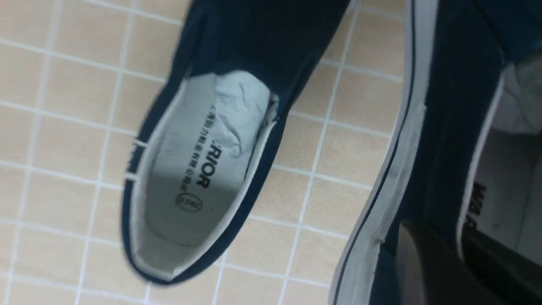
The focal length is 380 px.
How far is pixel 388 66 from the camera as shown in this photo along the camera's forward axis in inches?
10.03

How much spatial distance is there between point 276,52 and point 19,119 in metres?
0.172

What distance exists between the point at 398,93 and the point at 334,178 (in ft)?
0.234

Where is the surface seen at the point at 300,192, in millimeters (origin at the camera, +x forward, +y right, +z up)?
(261, 20, -26)

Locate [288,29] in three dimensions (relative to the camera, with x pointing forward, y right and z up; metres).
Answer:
(0.193, 0.008, 0.063)

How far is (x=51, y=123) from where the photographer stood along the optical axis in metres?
0.244

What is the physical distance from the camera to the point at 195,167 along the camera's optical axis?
0.220 metres

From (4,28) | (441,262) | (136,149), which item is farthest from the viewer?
(4,28)

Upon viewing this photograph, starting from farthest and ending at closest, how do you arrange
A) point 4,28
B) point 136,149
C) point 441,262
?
point 4,28 > point 136,149 > point 441,262

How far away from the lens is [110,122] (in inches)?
9.68

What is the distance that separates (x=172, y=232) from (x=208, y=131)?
0.197 feet

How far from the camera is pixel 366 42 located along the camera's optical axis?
252 millimetres

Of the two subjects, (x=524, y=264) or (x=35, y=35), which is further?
(x=35, y=35)

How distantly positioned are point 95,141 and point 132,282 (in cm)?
9.9

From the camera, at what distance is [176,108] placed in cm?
20.2

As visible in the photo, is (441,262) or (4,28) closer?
(441,262)

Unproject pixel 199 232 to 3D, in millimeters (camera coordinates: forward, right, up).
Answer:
(216, -41, -43)

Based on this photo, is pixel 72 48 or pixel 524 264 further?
pixel 72 48

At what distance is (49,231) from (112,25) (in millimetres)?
141

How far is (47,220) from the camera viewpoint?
25.3 cm

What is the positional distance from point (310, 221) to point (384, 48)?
0.126 m

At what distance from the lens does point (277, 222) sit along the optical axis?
10.34 inches

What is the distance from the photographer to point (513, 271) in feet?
0.279
